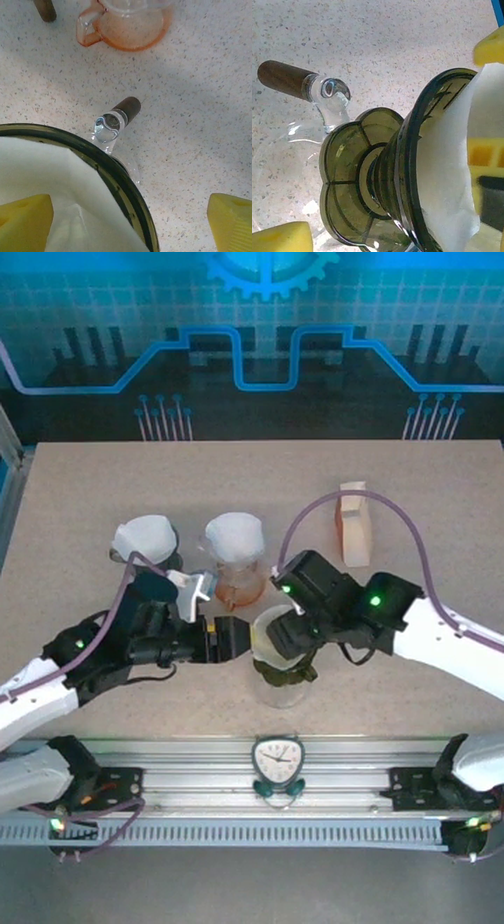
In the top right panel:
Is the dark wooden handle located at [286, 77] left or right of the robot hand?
left
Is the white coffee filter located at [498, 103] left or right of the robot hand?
right
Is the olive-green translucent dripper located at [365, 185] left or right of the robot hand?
left
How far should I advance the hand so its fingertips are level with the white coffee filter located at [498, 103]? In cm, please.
6.7 cm
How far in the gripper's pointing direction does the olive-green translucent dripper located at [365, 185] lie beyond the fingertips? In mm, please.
77 mm
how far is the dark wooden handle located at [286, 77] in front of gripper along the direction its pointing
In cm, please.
13.3 cm
